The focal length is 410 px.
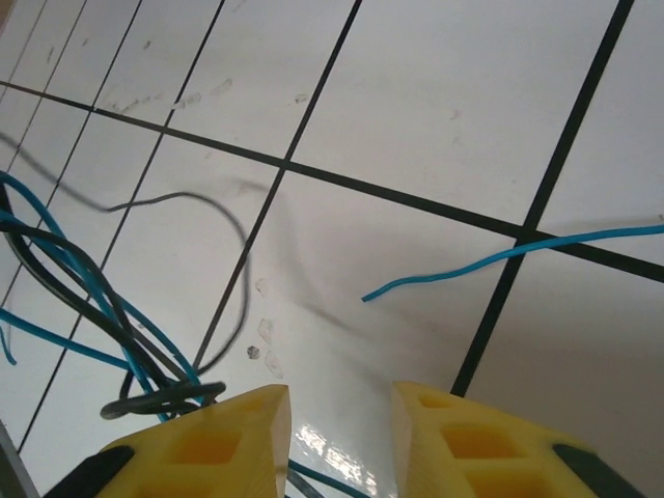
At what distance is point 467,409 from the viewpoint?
2.97 inches

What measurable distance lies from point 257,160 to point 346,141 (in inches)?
1.78

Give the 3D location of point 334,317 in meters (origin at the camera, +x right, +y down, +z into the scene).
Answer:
(0.001, 0.022, 0.142)

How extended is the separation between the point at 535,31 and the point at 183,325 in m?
0.174

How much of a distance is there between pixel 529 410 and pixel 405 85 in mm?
115

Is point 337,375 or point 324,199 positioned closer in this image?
point 337,375

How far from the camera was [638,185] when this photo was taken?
0.104 m

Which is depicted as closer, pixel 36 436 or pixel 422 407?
pixel 422 407

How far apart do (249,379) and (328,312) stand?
42 millimetres

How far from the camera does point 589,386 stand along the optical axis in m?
0.099

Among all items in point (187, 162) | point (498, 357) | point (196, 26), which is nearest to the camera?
point (498, 357)

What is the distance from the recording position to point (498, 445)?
69 mm

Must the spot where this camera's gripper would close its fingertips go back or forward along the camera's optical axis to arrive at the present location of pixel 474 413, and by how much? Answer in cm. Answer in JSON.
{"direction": "back", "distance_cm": 1.9}

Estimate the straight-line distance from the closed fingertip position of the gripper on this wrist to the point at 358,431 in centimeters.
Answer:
4.1

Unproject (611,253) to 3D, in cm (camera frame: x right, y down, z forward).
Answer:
(7.2, 0.0, 10.4)

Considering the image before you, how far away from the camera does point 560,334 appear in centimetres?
10.5

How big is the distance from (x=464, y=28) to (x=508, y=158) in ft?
0.179

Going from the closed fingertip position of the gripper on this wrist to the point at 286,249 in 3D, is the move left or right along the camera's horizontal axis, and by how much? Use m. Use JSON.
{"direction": "left", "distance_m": 0.020}

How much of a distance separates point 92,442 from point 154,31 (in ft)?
0.809

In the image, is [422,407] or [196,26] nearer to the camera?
[422,407]

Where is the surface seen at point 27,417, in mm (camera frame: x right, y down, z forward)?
(-173, 93, 231)

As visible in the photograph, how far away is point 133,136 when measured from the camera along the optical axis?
246mm

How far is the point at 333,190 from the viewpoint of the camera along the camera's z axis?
156 millimetres

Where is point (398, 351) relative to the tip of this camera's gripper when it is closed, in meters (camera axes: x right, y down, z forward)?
(0.019, -0.004, 0.034)

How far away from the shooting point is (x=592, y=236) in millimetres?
107

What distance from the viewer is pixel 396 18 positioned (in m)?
0.161

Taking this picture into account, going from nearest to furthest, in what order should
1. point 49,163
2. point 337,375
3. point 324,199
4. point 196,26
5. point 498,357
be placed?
point 498,357 < point 337,375 < point 324,199 < point 196,26 < point 49,163
